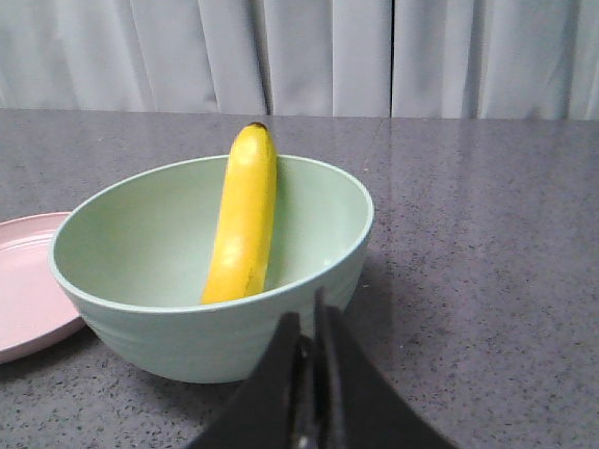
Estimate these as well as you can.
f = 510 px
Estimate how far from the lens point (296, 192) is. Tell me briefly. It's about 40.3 cm away.
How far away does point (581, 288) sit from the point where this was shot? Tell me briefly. About 39.2 cm from the camera.
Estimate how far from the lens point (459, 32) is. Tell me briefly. 69.9 cm or so.
